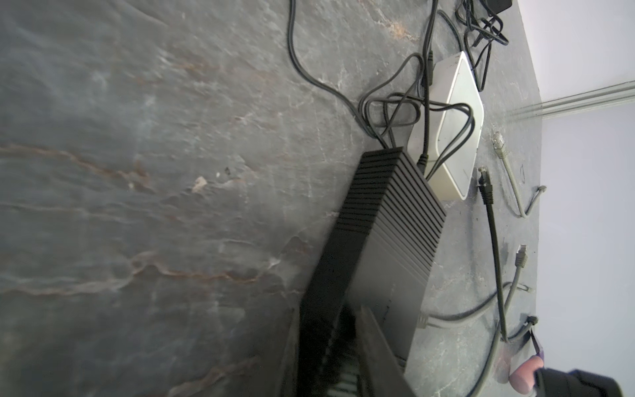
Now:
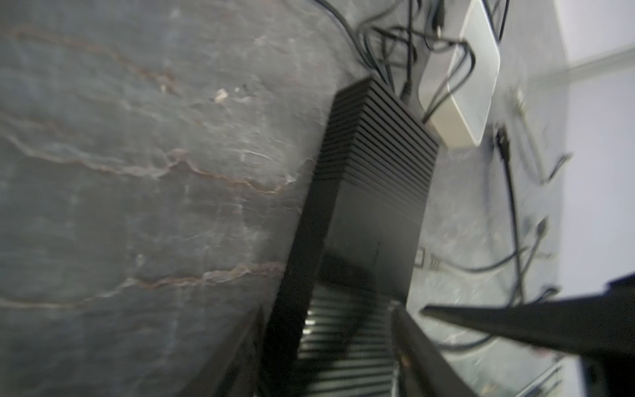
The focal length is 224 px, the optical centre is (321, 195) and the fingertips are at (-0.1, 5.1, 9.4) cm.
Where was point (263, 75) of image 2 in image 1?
[248, 154]
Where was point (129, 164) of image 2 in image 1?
[83, 281]
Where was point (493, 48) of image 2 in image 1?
[477, 99]
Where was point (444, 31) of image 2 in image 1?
[432, 87]
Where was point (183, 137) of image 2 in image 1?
[152, 238]
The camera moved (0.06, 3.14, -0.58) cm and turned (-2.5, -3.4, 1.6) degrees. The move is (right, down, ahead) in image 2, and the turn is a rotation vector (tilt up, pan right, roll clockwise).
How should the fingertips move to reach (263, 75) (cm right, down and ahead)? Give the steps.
Same point in image 1: (248, 154)
Lens distortion: small
Corrected for the turn = (248, 154) rotated by (2.5, 3.4, -1.6) degrees = (261, 146)
Disparity in y = 146 - 75 = 71 px
Pixels from centre = 146 - 195 = -49 px
Depth = (focal length * move down - pixels from centre * move ahead) / disparity = (224 * 3.14 - (-49) * (-0.58)) / 71 = (703.36 - 28.42) / 71 = 674.94 / 71 = 9.5 cm
Right of the camera ≈ -2.5 cm
Down from the camera ≈ -4.8 cm
From the fingertips = (right, down, depth) - fingertips = (-2.5, -4.8, 9.5) - (-0.1, 5.1, 9.4) = (-2.4, -9.9, 0.1) cm
Is that point where the fingertips would close? no
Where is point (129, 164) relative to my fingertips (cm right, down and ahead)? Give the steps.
Same point in image 1: (83, 281)
Lens distortion: small
Corrected for the turn = (83, 281) rotated by (2.5, 3.4, -1.6) degrees = (115, 271)
Disparity in y = 271 - 164 = 107 px
Pixels from centre = 271 - 195 = 76 px
Depth = (focal length * move down - pixels from centre * move ahead) / disparity = (224 * 3.14 - 76 * (-0.58)) / 107 = (703.36 - (-44.08)) / 107 = 747.44 / 107 = 7.0 cm
Right of the camera = (x - centre x) * depth / focal length = (129 - 321) * 7.0 / 224 = -6.0 cm
Down from the camera = (y - centre y) * depth / focal length = (164 - 195) * 7.0 / 224 = -1.0 cm
From the fingertips = (right, down, depth) - fingertips = (-6.0, -1.0, 7.0) - (-0.1, 5.1, 9.4) = (-5.9, -6.1, -2.4) cm
Is that point where the fingertips would close? no
